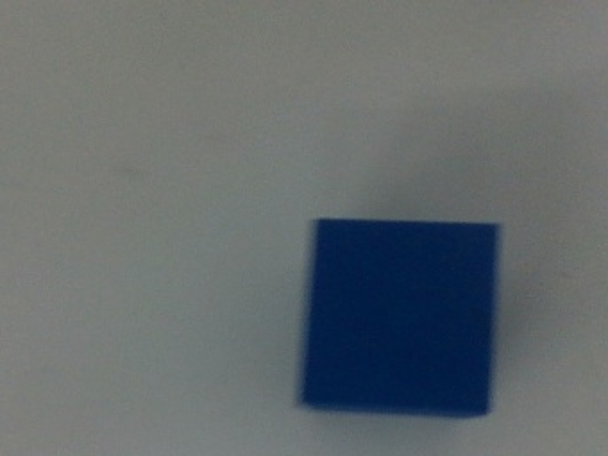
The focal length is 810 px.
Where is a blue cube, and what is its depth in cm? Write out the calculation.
Position in the image: (403, 276)
Opposite edges: (394, 411), (404, 222)
Apparent size = sqrt((404 - 394)^2 + (411 - 222)^2) = 189 px
Real size ≈ 4.9 cm
Depth = focal length * real size / apparent size = 810 * 4.9 / 189 = 21.0 cm
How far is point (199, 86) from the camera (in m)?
0.277
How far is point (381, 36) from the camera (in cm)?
27.4
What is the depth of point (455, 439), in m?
0.250
